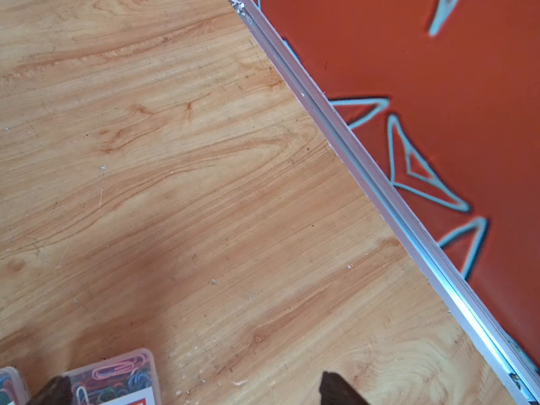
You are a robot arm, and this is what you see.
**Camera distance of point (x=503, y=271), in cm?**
Roughly 34.0 centimeters.

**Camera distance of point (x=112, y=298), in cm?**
Looks like 17.4 centimeters.

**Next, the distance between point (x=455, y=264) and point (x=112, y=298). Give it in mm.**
Around 344 millimeters, point to point.

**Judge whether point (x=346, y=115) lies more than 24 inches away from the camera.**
no

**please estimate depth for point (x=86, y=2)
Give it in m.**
Approximately 0.255 meters.

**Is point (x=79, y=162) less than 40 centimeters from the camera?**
yes

